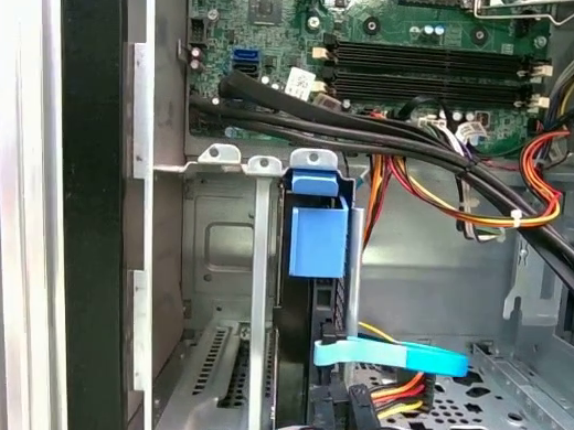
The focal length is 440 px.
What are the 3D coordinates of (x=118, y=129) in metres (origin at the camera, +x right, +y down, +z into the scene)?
(-0.053, -0.027, 0.142)

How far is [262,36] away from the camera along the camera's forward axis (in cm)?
29.1

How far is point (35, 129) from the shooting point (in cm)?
31.4

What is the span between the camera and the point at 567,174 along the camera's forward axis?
25.7 centimetres

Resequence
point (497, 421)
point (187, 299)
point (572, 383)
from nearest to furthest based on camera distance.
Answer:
1. point (497, 421)
2. point (572, 383)
3. point (187, 299)

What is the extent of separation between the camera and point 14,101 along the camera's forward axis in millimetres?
312

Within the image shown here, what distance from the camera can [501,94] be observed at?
0.958 ft

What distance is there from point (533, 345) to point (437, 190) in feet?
0.423

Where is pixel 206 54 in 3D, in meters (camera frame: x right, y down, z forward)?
(-0.052, -0.105, 0.292)

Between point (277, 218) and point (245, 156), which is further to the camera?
point (245, 156)

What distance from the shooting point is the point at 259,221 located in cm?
16.6

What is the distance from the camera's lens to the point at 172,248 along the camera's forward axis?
0.290 meters

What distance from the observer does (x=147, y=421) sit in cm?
16.0

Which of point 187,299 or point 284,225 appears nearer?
point 284,225

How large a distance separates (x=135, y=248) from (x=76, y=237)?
1.9 centimetres

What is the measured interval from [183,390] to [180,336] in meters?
0.079

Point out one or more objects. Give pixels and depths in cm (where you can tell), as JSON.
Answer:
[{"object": "light-blue flat data cable", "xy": [392, 357]}, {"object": "disk", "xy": [319, 230], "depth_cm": 16.3}]

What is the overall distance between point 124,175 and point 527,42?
11.19 inches
